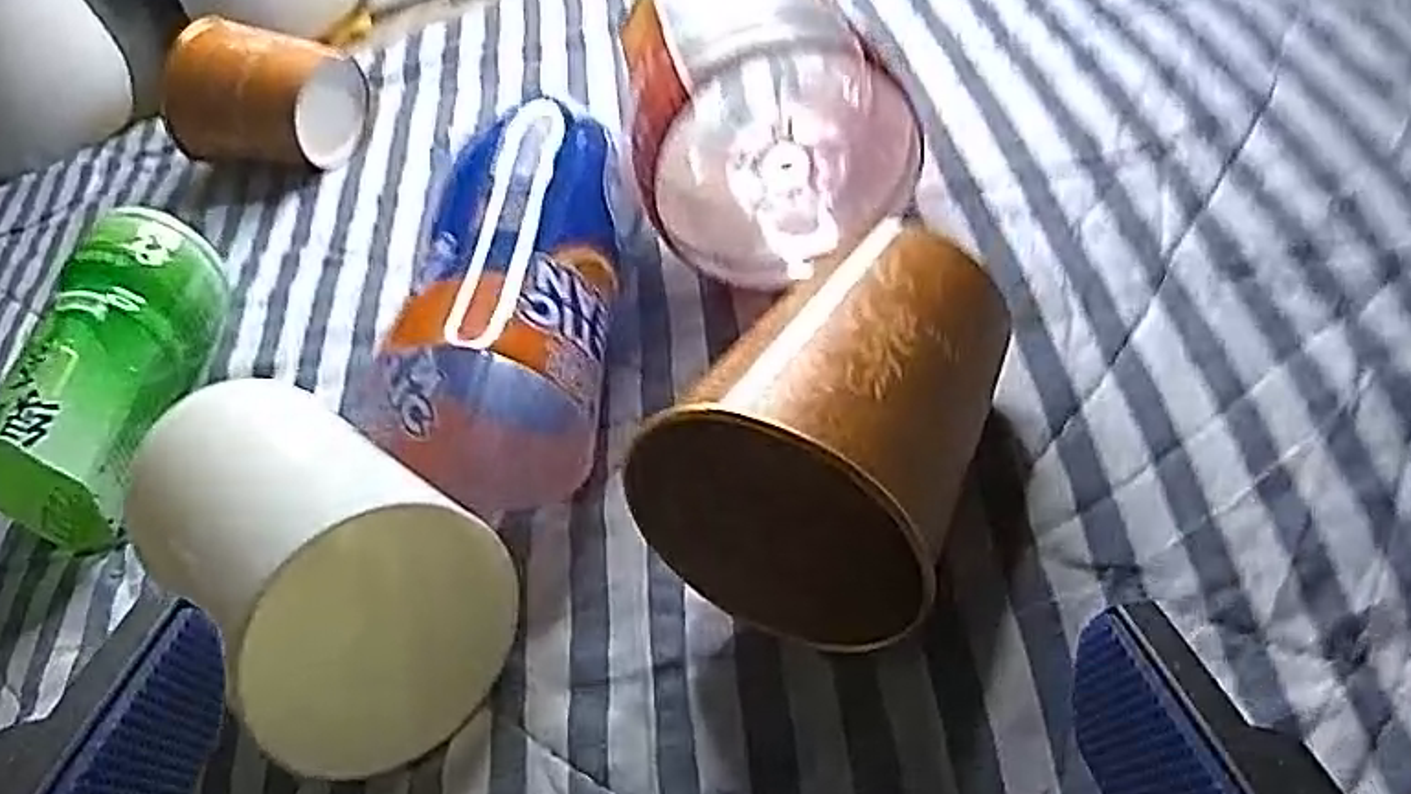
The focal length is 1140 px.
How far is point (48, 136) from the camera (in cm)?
62.8
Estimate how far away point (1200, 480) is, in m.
0.25
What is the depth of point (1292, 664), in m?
0.20
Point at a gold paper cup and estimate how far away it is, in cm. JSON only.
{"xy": [868, 364], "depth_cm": 23.0}
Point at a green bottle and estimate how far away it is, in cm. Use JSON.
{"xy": [133, 322], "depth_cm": 37.3}
